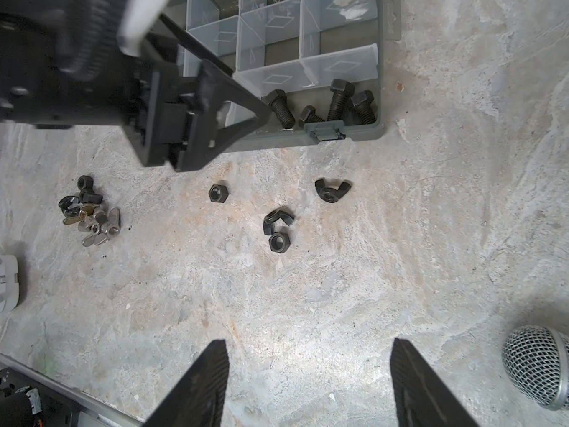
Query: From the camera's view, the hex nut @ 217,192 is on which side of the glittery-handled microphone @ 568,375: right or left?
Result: left
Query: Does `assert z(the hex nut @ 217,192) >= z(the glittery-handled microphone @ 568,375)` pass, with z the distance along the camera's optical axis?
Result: yes
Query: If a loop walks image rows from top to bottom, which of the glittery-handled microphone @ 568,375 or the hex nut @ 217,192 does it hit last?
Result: the glittery-handled microphone
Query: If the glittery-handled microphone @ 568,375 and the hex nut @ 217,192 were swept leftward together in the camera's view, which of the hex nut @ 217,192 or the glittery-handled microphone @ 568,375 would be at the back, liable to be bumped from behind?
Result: the glittery-handled microphone
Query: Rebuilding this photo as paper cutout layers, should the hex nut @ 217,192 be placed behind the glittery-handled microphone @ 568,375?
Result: yes
